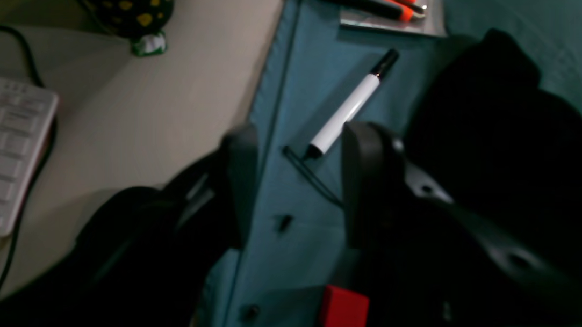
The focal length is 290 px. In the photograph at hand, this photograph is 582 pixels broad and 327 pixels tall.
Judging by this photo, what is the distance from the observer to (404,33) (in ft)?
1.024

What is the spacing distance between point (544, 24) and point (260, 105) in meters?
0.349

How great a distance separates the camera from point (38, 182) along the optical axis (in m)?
0.251

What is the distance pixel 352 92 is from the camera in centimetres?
28.1

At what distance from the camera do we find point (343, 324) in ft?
0.700

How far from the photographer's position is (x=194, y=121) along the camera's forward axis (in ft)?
0.896

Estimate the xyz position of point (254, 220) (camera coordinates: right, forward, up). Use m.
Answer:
(-0.031, 0.254, -0.050)

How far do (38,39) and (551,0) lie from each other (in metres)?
0.559

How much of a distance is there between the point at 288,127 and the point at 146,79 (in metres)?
0.137

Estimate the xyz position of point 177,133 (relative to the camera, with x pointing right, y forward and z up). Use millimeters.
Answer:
(-101, 269, 27)

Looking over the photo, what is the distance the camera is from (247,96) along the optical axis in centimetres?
28.2

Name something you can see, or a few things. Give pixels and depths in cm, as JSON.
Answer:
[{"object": "worktop", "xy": [561, 39], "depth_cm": 32.2}]

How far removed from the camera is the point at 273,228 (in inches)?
9.98

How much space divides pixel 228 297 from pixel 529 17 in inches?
17.42

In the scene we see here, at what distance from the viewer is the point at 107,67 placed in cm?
28.0

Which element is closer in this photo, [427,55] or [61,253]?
[61,253]

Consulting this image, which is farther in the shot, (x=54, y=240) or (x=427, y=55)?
(x=427, y=55)
